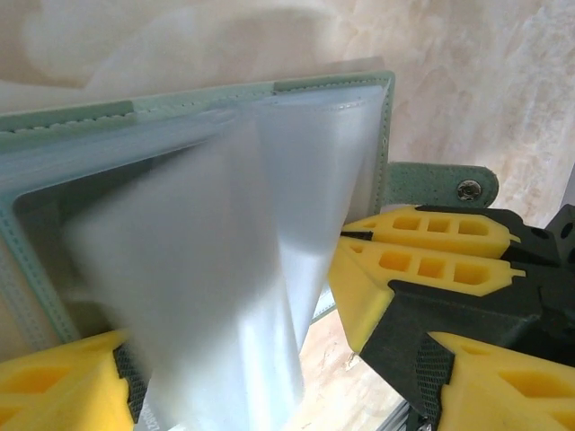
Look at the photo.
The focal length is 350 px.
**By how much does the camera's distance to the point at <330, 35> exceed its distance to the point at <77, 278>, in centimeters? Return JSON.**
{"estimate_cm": 3.4}

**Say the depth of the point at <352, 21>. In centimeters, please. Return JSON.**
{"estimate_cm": 12.4}

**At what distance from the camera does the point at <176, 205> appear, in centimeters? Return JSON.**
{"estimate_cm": 9.2}

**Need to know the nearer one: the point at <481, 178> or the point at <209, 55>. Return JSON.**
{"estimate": "point at <209, 55>"}

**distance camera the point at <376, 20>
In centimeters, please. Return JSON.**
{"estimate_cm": 13.1}

